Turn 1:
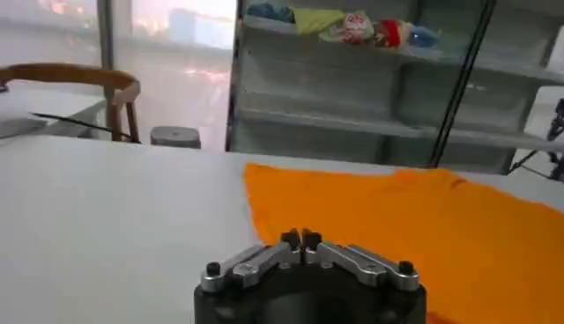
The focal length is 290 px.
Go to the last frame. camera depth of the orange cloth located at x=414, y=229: 0.404 meters
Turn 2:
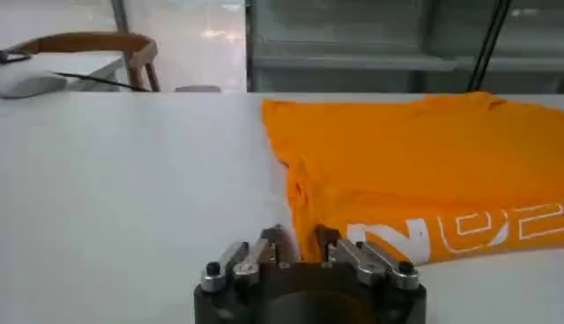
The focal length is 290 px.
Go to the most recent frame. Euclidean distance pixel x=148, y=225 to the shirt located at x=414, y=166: 0.283 meters
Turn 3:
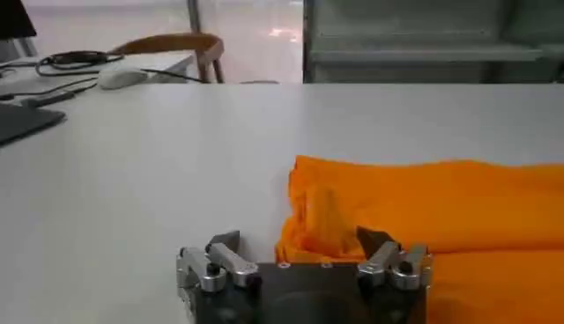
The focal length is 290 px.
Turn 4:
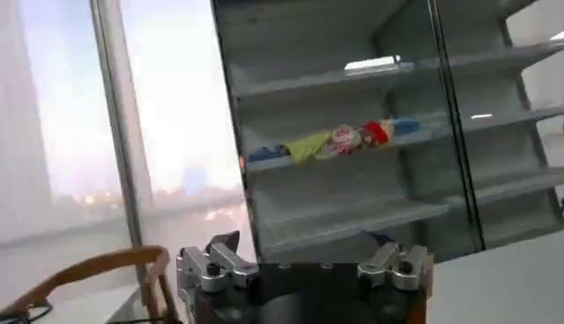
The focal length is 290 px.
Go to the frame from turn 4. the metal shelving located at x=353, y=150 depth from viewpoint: 1.284 meters
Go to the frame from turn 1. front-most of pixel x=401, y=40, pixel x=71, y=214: Pixel x=71, y=214
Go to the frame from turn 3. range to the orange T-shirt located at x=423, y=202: 0.258 meters
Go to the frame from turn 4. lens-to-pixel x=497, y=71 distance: 1.774 meters
